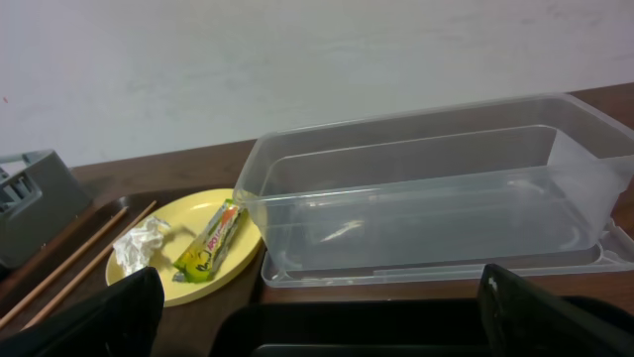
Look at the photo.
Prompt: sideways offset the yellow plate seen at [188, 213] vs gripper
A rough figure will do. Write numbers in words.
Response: One hundred seventy-four millimetres left.

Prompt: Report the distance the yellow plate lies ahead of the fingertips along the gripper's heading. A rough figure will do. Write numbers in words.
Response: Three hundred five millimetres.

